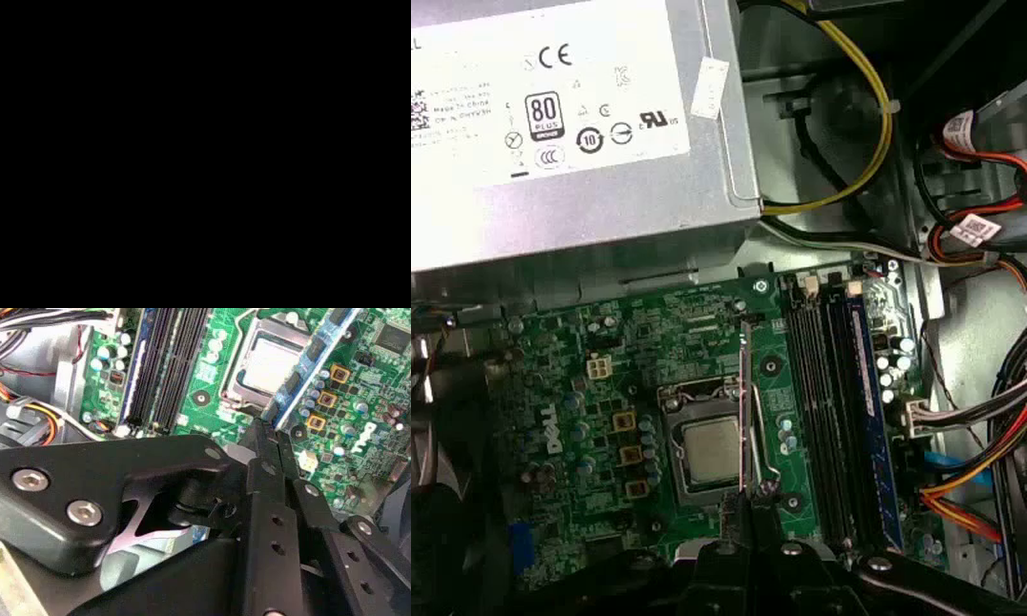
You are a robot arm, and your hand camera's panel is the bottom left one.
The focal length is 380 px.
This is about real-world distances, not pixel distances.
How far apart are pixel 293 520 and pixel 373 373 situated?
19.6 centimetres

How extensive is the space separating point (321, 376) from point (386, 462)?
0.09 meters

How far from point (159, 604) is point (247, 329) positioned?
215mm

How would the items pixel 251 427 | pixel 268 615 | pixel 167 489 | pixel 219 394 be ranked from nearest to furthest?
pixel 268 615
pixel 167 489
pixel 251 427
pixel 219 394

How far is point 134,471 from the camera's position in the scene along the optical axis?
94 mm

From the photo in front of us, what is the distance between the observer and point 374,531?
0.12 metres

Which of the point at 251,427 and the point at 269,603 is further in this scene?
the point at 251,427

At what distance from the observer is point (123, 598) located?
0.217 feet

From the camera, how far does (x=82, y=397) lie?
278mm

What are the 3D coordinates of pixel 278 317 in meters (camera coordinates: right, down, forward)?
(0.047, -0.093, 0.241)

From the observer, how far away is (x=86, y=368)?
26.8 centimetres

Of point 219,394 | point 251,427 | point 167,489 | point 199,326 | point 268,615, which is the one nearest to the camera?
point 268,615

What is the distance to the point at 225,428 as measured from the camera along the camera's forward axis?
11.13 inches

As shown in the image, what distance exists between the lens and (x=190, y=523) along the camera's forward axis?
0.368 ft

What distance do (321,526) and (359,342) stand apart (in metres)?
0.18

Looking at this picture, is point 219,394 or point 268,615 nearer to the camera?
point 268,615

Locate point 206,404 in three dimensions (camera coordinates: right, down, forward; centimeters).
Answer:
(0.1, -4.1, 27.6)

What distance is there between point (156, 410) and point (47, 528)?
8.52 inches

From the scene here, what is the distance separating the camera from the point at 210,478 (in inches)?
4.41

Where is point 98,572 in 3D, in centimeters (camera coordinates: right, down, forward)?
(-2.2, 2.3, 8.0)

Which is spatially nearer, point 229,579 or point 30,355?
point 229,579

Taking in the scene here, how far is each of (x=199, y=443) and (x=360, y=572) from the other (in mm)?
60

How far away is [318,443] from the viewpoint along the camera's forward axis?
280mm
